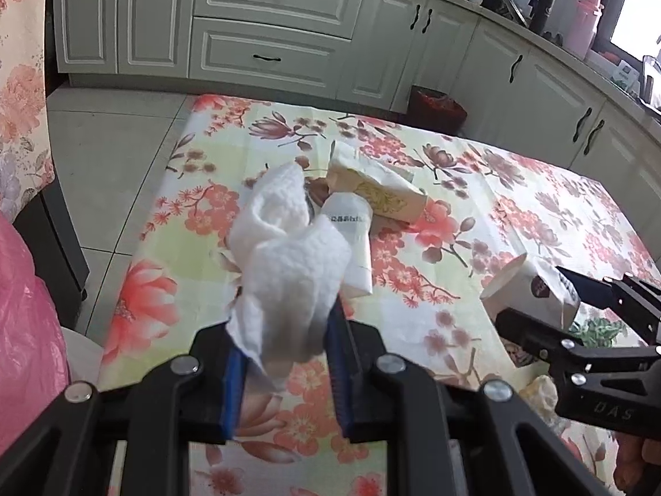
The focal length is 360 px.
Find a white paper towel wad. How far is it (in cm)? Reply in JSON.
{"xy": [291, 262], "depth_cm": 11.2}
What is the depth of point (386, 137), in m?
0.440
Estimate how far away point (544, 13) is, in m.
0.974
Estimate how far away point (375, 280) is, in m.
0.271
